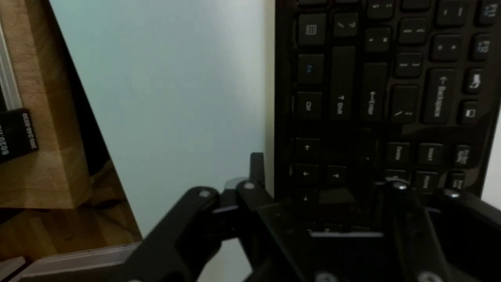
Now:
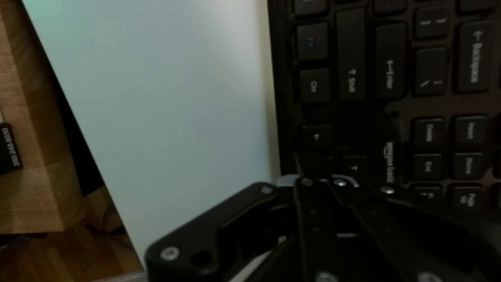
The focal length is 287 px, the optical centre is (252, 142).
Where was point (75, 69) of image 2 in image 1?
[95, 67]
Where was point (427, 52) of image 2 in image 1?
[402, 88]
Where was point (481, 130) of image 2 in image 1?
[439, 154]
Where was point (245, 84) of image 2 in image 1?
[249, 95]
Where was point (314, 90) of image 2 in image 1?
[308, 109]
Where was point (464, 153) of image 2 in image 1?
[423, 172]
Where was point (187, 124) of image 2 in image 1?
[194, 124]
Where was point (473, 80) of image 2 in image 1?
[436, 114]
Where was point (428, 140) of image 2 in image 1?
[397, 159]
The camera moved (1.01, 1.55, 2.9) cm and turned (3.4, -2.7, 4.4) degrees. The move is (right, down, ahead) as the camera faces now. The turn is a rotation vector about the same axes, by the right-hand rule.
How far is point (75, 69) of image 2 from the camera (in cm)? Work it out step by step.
Match in image 1: (95, 67)
Lens distortion: small
Corrected for the turn = (95, 67) rotated by (-3.4, 2.7, -4.4) degrees = (109, 98)
Parallax in x = 109 - 75 = 34 px
Pixels from centre = 109 - 252 = -143 px
Depth = (focal length · move right - pixels from centre · move ahead) / parallax = (287 · 1.01 - (-143) · 2.9) / 34 = (289.87 - (-414.7)) / 34 = 704.57 / 34 = 20.7 cm
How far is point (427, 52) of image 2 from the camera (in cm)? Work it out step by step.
Match in image 1: (402, 88)
Lens distortion: small
Corrected for the turn = (402, 88) rotated by (-3.4, 2.7, -4.4) degrees = (414, 92)
Parallax in y = 92 - 52 = 40 px
Pixels from centre = 92 - 142 = -50 px
Depth = (focal length · move down - pixels from centre · move ahead) / parallax = (287 · 1.55 - (-50) · 2.9) / 40 = (444.85 - (-145)) / 40 = 589.85 / 40 = 14.7 cm
